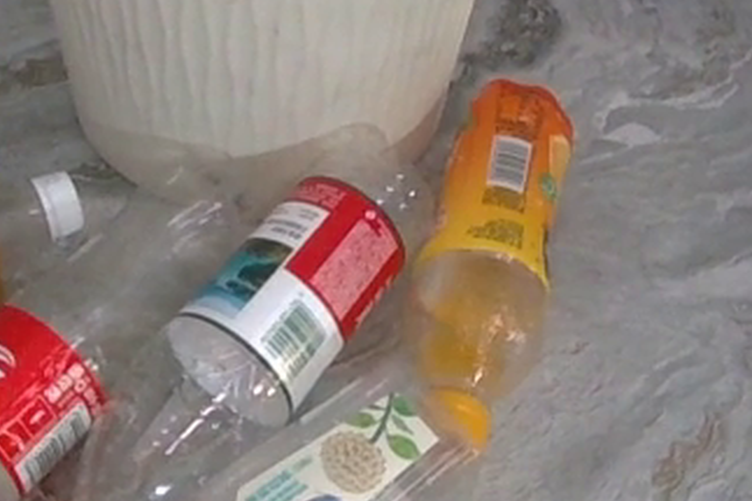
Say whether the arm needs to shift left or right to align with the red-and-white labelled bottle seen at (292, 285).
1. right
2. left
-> 2
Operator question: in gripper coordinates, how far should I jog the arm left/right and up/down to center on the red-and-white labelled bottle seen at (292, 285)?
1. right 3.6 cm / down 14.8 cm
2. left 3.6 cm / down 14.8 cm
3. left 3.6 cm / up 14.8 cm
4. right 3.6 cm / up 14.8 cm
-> 2
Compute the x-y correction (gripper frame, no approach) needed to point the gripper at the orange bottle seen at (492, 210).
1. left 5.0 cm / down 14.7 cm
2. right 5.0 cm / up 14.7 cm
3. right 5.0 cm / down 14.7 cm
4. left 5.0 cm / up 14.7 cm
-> 3
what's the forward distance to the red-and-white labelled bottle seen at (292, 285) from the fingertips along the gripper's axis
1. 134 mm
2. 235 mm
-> 2
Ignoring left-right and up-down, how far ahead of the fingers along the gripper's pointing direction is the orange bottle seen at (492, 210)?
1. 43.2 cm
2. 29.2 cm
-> 2
